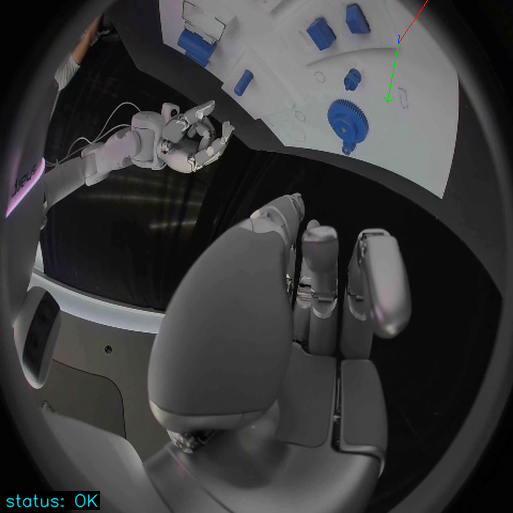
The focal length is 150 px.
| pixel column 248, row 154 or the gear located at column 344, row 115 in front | the gear located at column 344, row 115 |
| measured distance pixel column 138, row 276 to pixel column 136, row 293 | 14.5 cm |
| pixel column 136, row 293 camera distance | 90.1 cm |
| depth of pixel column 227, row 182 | 93.3 cm |
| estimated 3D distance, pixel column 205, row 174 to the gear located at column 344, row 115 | 89.8 cm |
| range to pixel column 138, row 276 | 86.6 cm |
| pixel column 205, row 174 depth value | 85.0 cm |
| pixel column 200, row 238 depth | 104.0 cm |
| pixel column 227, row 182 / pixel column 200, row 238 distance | 39.4 cm |
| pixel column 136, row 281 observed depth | 86.9 cm |
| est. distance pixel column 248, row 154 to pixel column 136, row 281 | 114.1 cm |
